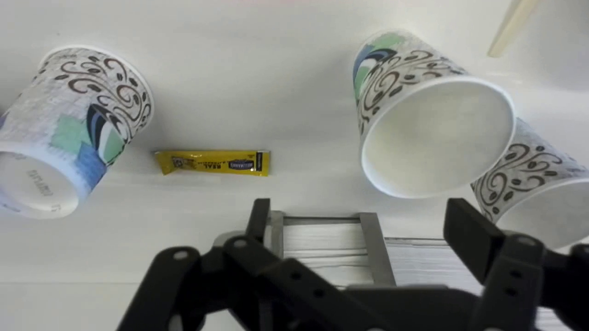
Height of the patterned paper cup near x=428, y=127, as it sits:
11.2 cm
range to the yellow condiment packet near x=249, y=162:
34.2 cm
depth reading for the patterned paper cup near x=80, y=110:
22.5 cm
